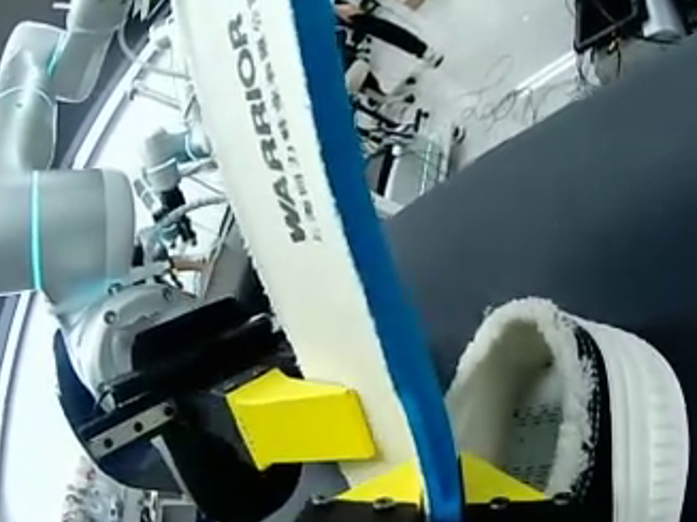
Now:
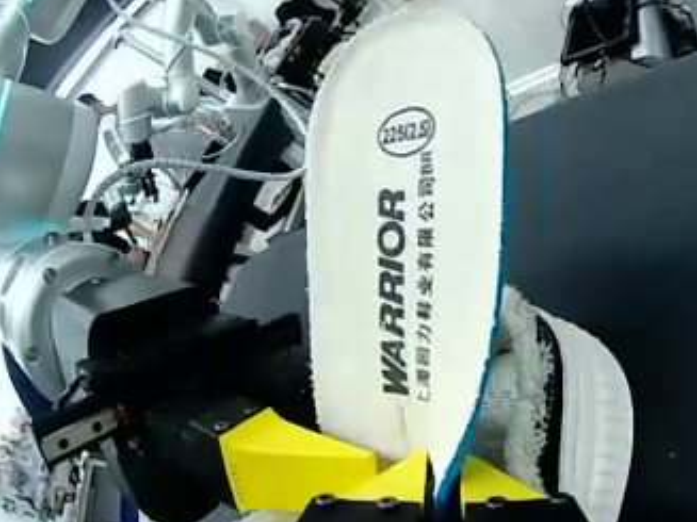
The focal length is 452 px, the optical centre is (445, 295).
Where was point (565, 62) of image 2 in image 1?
[580, 50]
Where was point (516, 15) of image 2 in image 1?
[525, 9]
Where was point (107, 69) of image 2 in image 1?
[126, 121]
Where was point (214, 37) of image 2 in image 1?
hidden
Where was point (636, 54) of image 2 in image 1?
[648, 30]
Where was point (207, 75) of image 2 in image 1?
hidden
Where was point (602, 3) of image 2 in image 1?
out of view
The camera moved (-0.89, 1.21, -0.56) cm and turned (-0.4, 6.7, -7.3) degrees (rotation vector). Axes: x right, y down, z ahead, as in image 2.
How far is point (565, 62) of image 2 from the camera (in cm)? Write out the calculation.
Match in image 1: (580, 50)
Lens distortion: too large to triangulate
Depth by eye ≈ 93.2 cm
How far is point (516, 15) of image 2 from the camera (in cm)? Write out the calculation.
Match in image 1: (525, 9)
Lens distortion: too large to triangulate
Depth by eye ≈ 200.6 cm
